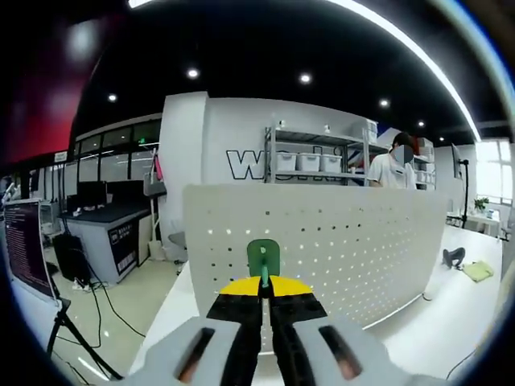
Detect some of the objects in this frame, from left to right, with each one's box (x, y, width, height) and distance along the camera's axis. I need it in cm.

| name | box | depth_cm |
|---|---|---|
| white pegboard | [184, 184, 262, 142] | 25.3 |
| metal shelf rack | [264, 127, 125, 59] | 196.6 |
| white storage bin | [277, 153, 20, 18] | 210.9 |
| white storage bin | [297, 153, 23, 18] | 214.0 |
| white storage bin | [320, 154, 22, 19] | 218.2 |
| white storage bin | [350, 119, 27, 25] | 231.8 |

